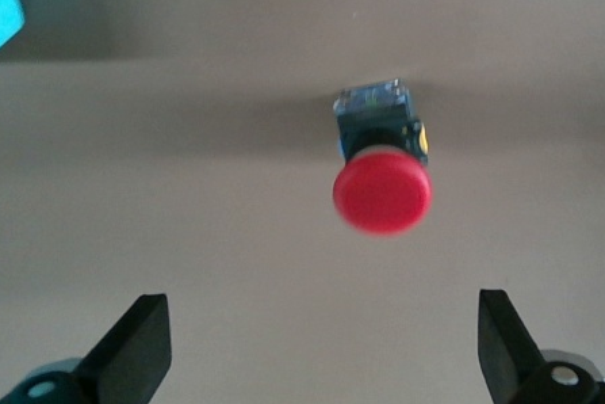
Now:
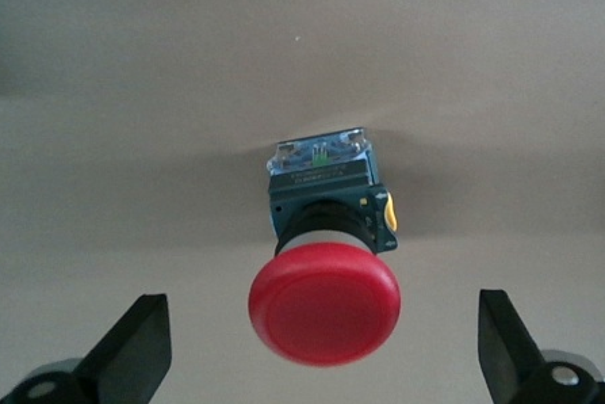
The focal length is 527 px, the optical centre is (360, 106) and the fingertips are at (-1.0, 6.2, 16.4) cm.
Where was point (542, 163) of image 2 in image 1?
[536, 105]
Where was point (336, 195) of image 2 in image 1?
[385, 125]
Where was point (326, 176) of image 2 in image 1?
[377, 113]
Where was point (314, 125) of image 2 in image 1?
[366, 77]
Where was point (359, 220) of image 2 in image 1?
[402, 142]
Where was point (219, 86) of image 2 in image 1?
[297, 48]
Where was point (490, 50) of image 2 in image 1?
[497, 20]
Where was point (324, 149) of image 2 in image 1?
[373, 95]
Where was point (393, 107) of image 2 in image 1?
[424, 63]
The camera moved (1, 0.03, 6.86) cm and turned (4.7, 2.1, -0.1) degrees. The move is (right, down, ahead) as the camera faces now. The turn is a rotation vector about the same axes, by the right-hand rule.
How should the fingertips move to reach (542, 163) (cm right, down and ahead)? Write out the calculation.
In image 1: (536, 105)
Lens distortion: small
Corrected for the turn = (536, 105) rotated by (-4.7, -2.1, 0.1) degrees = (515, 148)
Parallax in x = 515 − 542 = -27 px
Pixels from centre = 515 − 360 = 155 px
Depth = (focal length × move right − pixels from centre × move ahead) / parallax = (527 × 1 − 155 × 6.86) / (-27) = (527 − 1063.3) / (-27) = -536.3 / (-27) = 19.9 cm
Right of the camera = (x − centre x) × depth / focal length = (542 − 360) × 19.9 / 527 = 6.9 cm
Down from the camera = (y − centre y) × depth / focal length = (163 − 106) × 19.9 / 527 = 2.2 cm
From the fingertips = (right, down, depth) − fingertips = (6.9, 2.2, 19.9) − (-1.0, 6.2, 16.4) = (7.9, -4.0, 3.5) cm
If I closed now, would that point be between the fingertips? no
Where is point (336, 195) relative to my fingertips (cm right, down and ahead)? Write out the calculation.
In image 1: (385, 125)
Lens distortion: small
Corrected for the turn = (385, 125) rotated by (-4.7, -2.1, 0.1) degrees = (366, 169)
Parallax in x = 366 − 336 = 30 px
Pixels from centre = 366 − 360 = 6 px
Depth = (focal length × move right − pixels from centre × move ahead) / parallax = (527 × 1 − 6 × 6.86) / 30 = (527 − 41.16) / 30 = 485.84 / 30 = 16.2 cm
Right of the camera = (x − centre x) × depth / focal length = (336 − 360) × 16.2 / 527 = -0.7 cm
Down from the camera = (y − centre y) × depth / focal length = (195 − 106) × 16.2 / 527 = 2.7 cm
From the fingertips = (right, down, depth) − fingertips = (-0.7, 2.7, 16.2) − (-1.0, 6.2, 16.4) = (0.3, -3.5, -0.2) cm
If I closed now, would that point be between the fingertips? no
